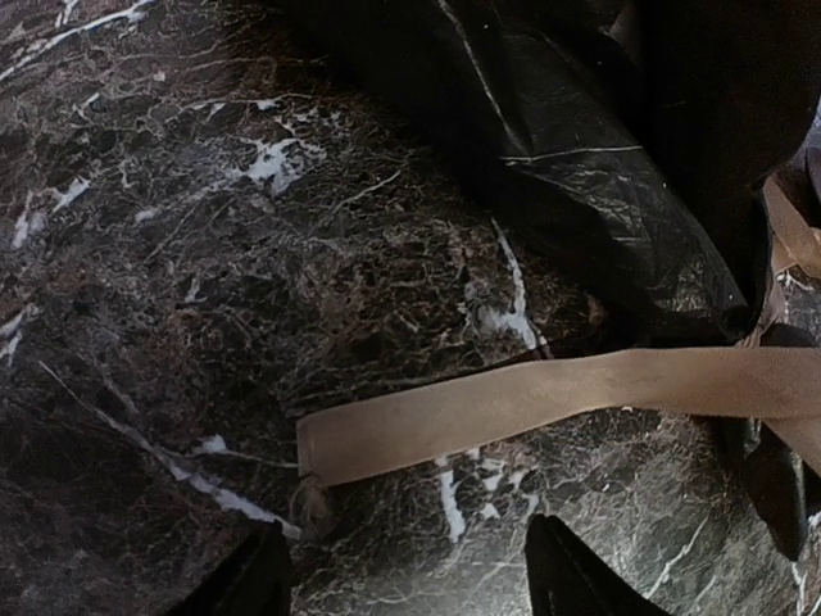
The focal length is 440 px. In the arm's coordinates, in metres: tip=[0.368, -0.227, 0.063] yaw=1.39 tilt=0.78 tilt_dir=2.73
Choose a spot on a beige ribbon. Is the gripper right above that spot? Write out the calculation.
Beige ribbon: pixel (372, 436)
Spot straight below the gripper: (376, 517)
Gap right in the image ≈ -0.002 m
Gap up in the image ≈ 0.028 m
Image right, in the arm's axes = (cos(yaw), sin(yaw)) = (cos(1.39), sin(1.39)) = (0.180, 0.984)
Image up, in the arm's axes = (-sin(yaw), cos(yaw)) = (-0.984, 0.180)
Move = gap right × image right + gap up × image up = -0.002 × (0.180, 0.984) + 0.028 × (-0.984, 0.180) = (-0.028, 0.003) m
Goal = tip + move = (0.368, -0.227) + (-0.028, 0.003) = (0.340, -0.224) m
Length of the move = √((-0.028)² + 0.003²) = 0.028 m
Lined up (within 0.02 m)? 0.028 ≥ 0.02, so no
